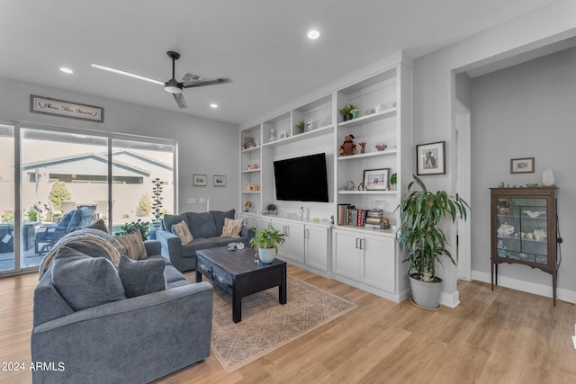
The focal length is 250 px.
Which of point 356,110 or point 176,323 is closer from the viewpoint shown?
point 176,323

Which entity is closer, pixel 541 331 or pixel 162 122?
pixel 541 331

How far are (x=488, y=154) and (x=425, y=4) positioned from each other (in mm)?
2303

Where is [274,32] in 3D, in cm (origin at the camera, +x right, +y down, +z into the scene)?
(-14, -167, 261)

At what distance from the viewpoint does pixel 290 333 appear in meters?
2.29

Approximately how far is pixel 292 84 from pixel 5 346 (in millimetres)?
4240

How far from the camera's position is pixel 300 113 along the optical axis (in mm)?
4672

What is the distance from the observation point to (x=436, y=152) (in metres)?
2.87

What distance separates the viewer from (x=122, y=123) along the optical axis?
15.0ft

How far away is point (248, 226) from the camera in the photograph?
5.39m

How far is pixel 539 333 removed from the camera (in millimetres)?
2273

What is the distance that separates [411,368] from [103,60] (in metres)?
4.58

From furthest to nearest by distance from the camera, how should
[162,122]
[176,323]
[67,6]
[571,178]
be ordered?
1. [162,122]
2. [571,178]
3. [67,6]
4. [176,323]

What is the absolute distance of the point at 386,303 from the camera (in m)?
2.91

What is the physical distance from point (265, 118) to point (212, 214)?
2.27m

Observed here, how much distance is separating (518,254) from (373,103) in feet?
8.76

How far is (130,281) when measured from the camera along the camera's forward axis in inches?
67.1

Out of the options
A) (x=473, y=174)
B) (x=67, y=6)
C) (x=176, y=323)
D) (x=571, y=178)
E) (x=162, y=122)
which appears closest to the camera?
(x=176, y=323)

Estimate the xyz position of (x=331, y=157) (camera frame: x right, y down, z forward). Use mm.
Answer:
(735, -576, 4180)

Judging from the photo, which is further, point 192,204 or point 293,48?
point 192,204

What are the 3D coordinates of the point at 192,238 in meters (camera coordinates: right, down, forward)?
(-1.64, 0.80, 4.25)

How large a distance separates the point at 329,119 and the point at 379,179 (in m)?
1.46

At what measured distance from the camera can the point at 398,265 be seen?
2938 mm
